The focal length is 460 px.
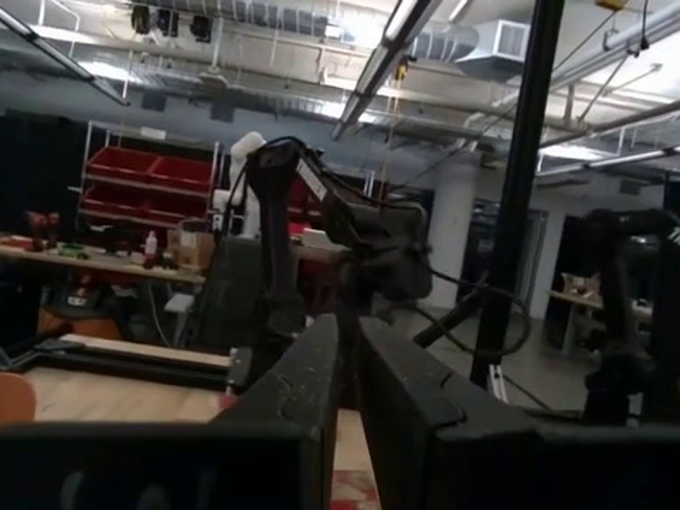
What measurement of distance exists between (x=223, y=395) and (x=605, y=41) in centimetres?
362.7

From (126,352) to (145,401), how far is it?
183mm

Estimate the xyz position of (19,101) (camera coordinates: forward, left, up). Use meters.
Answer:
(4.275, 3.146, 1.507)

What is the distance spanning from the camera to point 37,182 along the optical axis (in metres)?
3.93

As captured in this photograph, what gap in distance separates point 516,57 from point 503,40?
155mm

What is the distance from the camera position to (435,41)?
11.478ft

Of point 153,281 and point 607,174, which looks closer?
point 153,281

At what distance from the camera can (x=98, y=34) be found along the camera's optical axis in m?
3.91

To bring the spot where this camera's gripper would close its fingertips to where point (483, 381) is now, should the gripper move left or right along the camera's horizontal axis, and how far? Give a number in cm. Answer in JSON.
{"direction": "right", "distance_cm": 23.7}

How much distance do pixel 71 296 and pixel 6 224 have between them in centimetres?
182.9

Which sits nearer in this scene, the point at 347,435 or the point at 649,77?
the point at 347,435

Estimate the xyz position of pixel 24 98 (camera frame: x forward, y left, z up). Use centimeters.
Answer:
(428.6, 309.6, 153.7)

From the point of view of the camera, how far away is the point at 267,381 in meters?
0.07

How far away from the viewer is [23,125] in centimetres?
396.2

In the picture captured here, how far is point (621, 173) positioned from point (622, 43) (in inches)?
80.15

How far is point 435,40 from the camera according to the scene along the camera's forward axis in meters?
3.49

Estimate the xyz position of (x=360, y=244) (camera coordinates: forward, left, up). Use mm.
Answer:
(586, -25, 13)

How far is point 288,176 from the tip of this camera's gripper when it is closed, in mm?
656

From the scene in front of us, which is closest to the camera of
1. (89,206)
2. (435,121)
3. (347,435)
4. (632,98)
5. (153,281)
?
(347,435)

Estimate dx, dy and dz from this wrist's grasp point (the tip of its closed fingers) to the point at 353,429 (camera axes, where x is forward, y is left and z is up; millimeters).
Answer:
(579, -16, -243)

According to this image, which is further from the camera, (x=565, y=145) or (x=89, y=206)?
(x=565, y=145)

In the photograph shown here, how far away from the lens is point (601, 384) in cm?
79.8

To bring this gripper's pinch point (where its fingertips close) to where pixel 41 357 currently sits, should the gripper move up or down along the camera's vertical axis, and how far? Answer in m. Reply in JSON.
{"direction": "down", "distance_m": 0.146}

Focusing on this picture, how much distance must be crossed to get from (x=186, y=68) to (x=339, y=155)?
1.74 meters

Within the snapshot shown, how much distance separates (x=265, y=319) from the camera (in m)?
0.74

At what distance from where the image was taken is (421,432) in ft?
0.21

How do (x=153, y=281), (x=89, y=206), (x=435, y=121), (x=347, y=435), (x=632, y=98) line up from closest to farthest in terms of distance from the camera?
1. (x=347, y=435)
2. (x=153, y=281)
3. (x=89, y=206)
4. (x=632, y=98)
5. (x=435, y=121)
